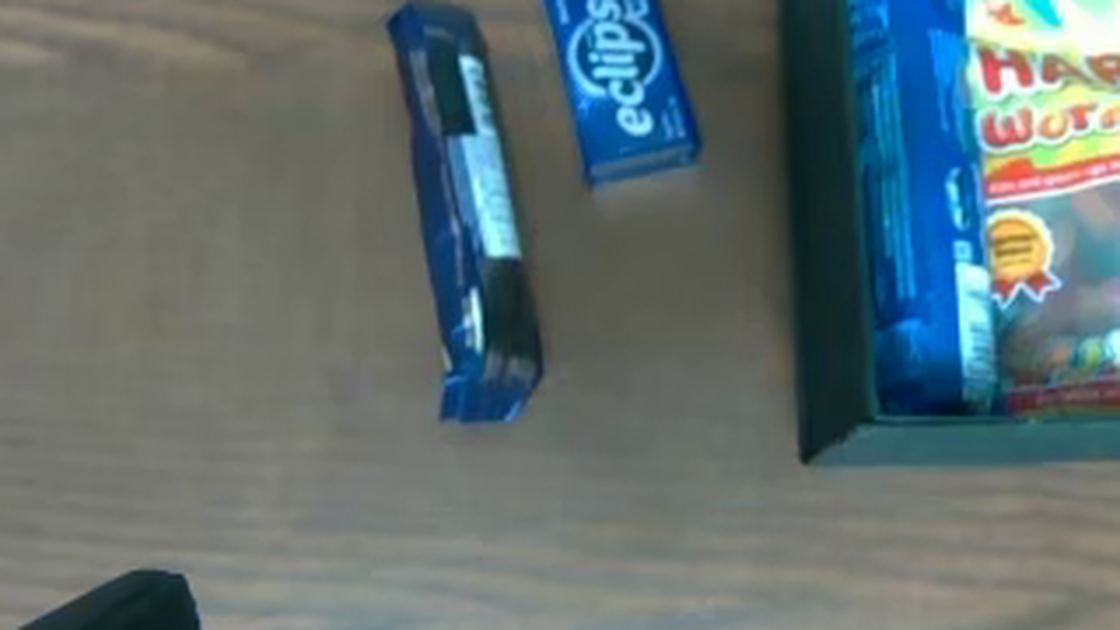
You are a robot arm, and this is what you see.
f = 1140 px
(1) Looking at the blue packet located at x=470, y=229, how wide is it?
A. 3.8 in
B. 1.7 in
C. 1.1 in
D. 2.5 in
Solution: C. 1.1 in
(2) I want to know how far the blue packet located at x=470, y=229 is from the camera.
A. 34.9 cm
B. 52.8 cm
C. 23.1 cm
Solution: A. 34.9 cm
